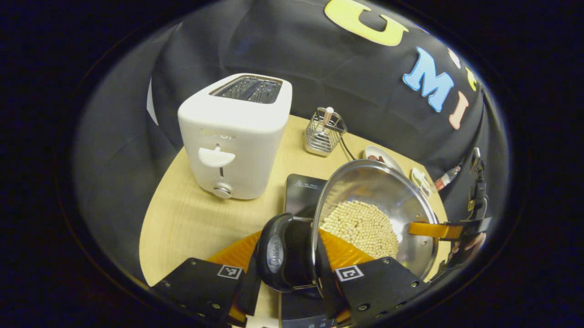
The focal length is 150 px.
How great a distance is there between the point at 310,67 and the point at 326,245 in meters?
0.523

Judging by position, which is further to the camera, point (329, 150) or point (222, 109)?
point (329, 150)

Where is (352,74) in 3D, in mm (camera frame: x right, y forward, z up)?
(214, 377, 373)

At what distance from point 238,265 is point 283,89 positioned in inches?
10.40

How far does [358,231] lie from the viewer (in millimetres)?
196

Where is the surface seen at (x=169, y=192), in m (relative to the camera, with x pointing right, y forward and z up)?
(-0.225, 0.192, -0.053)

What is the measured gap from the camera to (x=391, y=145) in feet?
2.073

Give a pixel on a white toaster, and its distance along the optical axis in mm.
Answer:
[232, 136], 128 mm

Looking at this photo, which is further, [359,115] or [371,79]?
[359,115]

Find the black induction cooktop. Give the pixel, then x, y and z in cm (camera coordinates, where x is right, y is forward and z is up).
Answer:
(303, 189), at (1.9, 23.0, -4.0)

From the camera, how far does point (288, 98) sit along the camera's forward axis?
0.184 metres

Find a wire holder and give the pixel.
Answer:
(325, 132)

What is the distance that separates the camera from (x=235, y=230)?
0.639 ft

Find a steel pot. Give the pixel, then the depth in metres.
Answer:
(378, 187), 0.238 metres

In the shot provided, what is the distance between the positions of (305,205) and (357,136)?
48.7 centimetres

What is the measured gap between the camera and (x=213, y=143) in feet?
0.434

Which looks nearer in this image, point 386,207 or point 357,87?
point 386,207

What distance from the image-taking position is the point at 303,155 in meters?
0.371

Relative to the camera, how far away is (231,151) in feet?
0.467

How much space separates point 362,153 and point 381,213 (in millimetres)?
304

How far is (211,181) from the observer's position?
0.187 meters
